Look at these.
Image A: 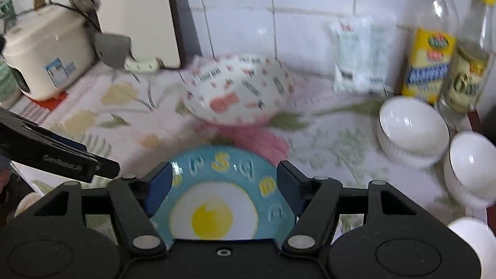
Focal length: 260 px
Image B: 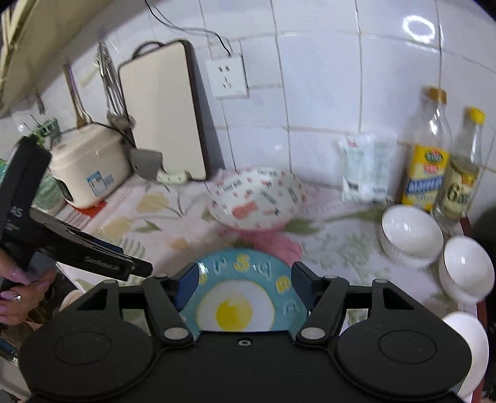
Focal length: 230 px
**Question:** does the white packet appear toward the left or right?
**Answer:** right

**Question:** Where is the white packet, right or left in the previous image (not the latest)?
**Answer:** right

